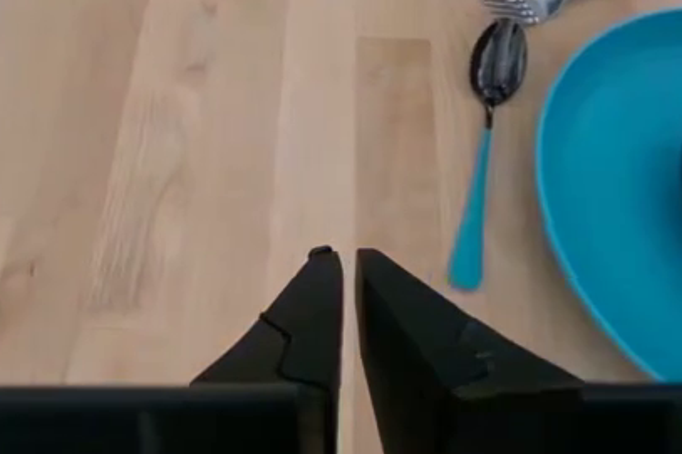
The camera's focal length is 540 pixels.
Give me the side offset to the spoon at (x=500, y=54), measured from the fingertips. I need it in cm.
Roughly 11.0cm to the right for the spoon at (x=500, y=54).
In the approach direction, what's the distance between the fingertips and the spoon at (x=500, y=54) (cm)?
About 23.9cm.
